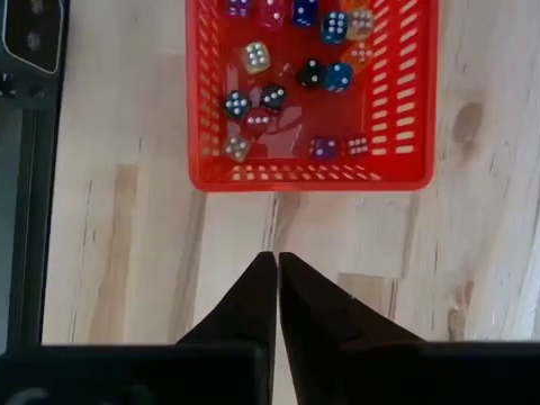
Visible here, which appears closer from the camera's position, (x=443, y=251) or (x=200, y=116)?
(x=200, y=116)

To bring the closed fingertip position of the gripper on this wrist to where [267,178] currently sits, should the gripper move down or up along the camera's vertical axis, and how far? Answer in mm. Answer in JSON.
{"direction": "up", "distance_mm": 30}

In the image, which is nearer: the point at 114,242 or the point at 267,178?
the point at 267,178

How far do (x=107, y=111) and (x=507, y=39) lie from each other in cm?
24.9

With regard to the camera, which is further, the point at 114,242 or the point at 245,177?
the point at 114,242

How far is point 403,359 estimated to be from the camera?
0.126 ft

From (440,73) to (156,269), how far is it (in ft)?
0.702

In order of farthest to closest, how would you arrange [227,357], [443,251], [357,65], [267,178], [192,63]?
[443,251] → [357,65] → [267,178] → [192,63] → [227,357]

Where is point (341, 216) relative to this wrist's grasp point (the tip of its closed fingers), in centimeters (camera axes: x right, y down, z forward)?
(4.1, -1.0, 12.4)

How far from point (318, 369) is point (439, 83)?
217 mm

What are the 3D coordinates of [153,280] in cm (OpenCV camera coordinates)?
(-7.4, 5.0, 22.8)

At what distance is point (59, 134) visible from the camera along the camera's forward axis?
0.216 meters

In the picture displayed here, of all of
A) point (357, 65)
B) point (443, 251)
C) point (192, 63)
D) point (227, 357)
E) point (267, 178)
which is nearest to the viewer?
point (227, 357)

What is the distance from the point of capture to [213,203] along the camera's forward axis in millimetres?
227

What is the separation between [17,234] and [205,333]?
217mm

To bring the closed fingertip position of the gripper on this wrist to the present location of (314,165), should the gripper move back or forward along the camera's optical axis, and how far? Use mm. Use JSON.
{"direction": "forward", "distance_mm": 106}

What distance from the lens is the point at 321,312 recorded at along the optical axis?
0.069 meters

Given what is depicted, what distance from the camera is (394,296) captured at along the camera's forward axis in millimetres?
241

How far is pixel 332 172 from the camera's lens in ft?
0.649

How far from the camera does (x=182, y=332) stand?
23.2 centimetres

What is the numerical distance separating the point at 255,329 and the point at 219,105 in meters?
0.171

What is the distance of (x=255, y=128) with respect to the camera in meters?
0.212

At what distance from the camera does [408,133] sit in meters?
0.187

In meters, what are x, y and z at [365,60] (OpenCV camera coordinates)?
(0.053, -0.080, 0.209)

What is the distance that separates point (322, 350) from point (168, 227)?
17.7cm

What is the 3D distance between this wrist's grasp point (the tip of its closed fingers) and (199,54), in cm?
11.1

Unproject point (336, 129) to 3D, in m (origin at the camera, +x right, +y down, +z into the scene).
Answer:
(0.040, -0.044, 0.225)
